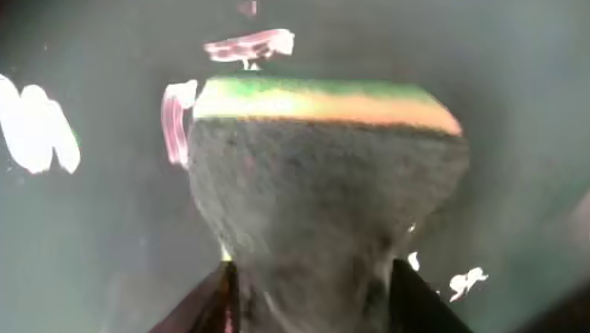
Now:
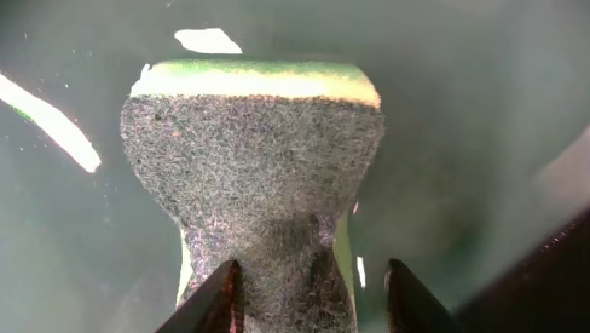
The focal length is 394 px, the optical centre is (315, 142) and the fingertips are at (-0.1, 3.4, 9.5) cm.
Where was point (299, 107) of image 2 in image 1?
[383, 135]
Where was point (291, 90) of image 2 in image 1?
[369, 115]
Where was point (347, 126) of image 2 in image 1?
[433, 157]
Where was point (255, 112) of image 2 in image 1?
[339, 140]
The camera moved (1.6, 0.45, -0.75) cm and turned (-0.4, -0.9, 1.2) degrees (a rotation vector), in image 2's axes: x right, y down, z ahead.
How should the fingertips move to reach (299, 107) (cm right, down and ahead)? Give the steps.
In image 1: (383, 135)
Lens distortion: small
Without the rotation = (383, 135) rotated by (0.4, 0.9, -1.2) degrees = (389, 131)
Disparity in x = 389 − 299 = 90 px
Pixels from centre = 389 − 315 = 74 px
Depth = (focal length × move right − pixels from centre × move ahead) / disparity = (394 × 1.6 − 74 × (-0.75)) / 90 = (630.4 − (-55.5)) / 90 = 685.9 / 90 = 7.6 cm
Right of the camera = (x − centre x) × depth / focal length = (299 − 315) × 7.6 / 394 = -0.3 cm
Down from the camera = (y − centre y) × depth / focal length = (107 − 142) × 7.6 / 394 = -0.7 cm
From the fingertips = (right, down, depth) − fingertips = (-0.3, -0.7, 7.6) − (-0.1, 3.4, 9.5) = (-0.2, -4.1, -1.9) cm
Is that point where the fingertips would close? no
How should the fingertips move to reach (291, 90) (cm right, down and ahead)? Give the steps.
In image 1: (369, 115)
Lens distortion: small
Without the rotation = (369, 115) rotated by (0.4, 0.9, -1.2) degrees = (375, 111)
Disparity in x = 375 − 291 = 84 px
Pixels from centre = 375 − 315 = 60 px
Depth = (focal length × move right − pixels from centre × move ahead) / disparity = (394 × 1.6 − 60 × (-0.75)) / 84 = (630.4 − (-45)) / 84 = 675.4 / 84 = 8.0 cm
Right of the camera = (x − centre x) × depth / focal length = (291 − 315) × 8.0 / 394 = -0.5 cm
Down from the camera = (y − centre y) × depth / focal length = (90 − 142) × 8.0 / 394 = -1.1 cm
From the fingertips = (right, down, depth) − fingertips = (-0.5, -1.1, 8.0) − (-0.1, 3.4, 9.5) = (-0.4, -4.5, -1.5) cm
Is that point where the fingertips would close? no
